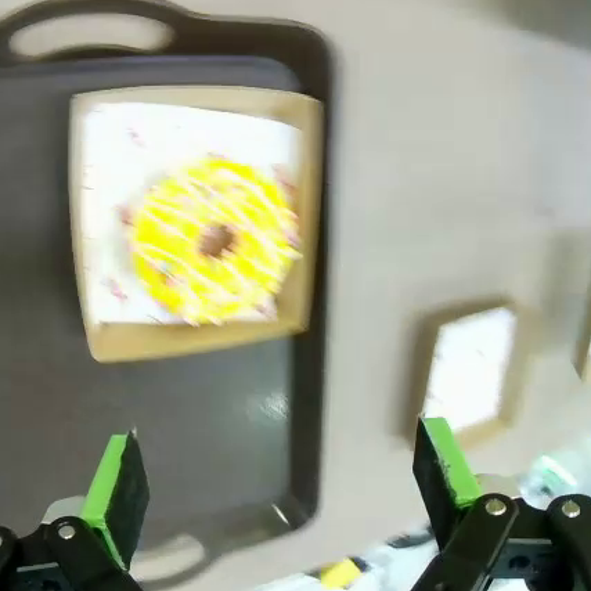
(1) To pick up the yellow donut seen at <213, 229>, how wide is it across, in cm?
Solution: 9.3 centimetres
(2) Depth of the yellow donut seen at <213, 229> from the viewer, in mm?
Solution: 272 millimetres
